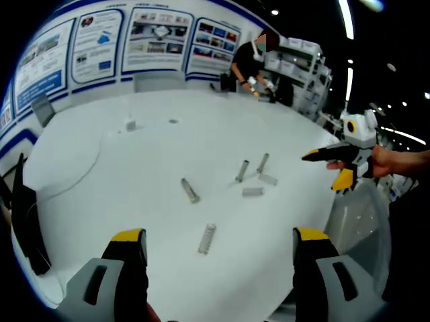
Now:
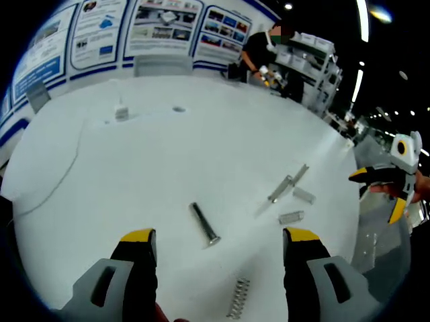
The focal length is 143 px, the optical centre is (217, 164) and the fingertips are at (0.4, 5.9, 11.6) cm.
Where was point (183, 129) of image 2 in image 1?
[180, 136]
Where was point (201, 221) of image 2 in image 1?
[188, 186]
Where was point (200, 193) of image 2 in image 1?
[188, 173]
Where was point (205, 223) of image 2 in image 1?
[190, 187]
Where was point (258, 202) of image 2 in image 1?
[230, 182]
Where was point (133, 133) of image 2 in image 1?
[142, 140]
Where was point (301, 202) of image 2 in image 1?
[265, 184]
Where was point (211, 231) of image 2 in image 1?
[193, 193]
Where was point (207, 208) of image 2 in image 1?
[192, 181]
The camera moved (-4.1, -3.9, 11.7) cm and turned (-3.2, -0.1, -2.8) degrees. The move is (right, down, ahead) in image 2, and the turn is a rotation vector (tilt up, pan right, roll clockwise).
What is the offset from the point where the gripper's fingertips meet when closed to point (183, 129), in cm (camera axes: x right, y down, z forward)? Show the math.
Same point in image 1: (180, 136)
Lens distortion: small
With the camera's turn undone = (180, 136) rotated by (3.2, 0.1, 2.8) degrees = (181, 126)
Disparity in y = 126 - 129 = -3 px, too small to triangulate
Depth: about 31.5 cm
Right of the camera: about -7.7 cm
Down from the camera: about -7.9 cm
Offset = (right, down, depth) - fingertips = (-7.7, -7.9, 31.5) - (0.4, 5.9, 11.6) = (-8.1, -13.8, 19.9) cm
Would the fingertips close on that exact spot? no
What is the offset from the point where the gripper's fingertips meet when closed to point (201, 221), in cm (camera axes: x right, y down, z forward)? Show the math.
Same point in image 1: (188, 186)
Lens distortion: small
With the camera's turn undone = (188, 186) rotated by (3.2, 0.1, 2.8) degrees = (188, 176)
Disparity in y = 176 - 221 = -45 px
Pixels from centre = 176 - 164 = 12 px
Depth = (focal length * move down - pixels from centre * move ahead) / disparity = (143 * (-3.9) - 12 * 11.7) / (-45) = (-557.7 - 140.4) / (-45) = -698.1 / (-45) = 15.5 cm
Right of the camera: about -1.8 cm
Down from the camera: about 6.7 cm
Offset = (right, down, depth) - fingertips = (-1.8, 6.7, 15.5) - (0.4, 5.9, 11.6) = (-2.2, 0.8, 3.9) cm
Would the fingertips close on that exact spot? no
